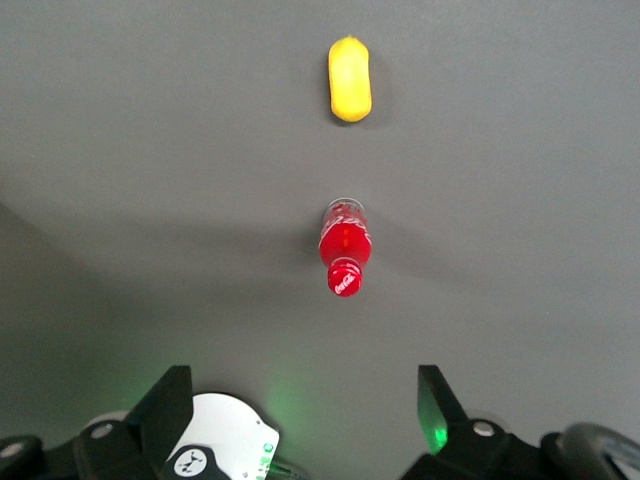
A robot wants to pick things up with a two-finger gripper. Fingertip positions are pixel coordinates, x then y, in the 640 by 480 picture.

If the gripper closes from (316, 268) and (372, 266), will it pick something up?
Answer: Yes

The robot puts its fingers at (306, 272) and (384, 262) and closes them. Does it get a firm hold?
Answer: Yes

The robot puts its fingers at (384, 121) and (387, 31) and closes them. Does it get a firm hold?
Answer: No

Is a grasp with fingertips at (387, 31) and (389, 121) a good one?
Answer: No

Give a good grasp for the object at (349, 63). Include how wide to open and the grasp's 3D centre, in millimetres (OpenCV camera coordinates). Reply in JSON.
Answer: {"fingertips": [[320, 84], [377, 78]], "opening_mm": 62, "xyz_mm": [26, -171, 413]}

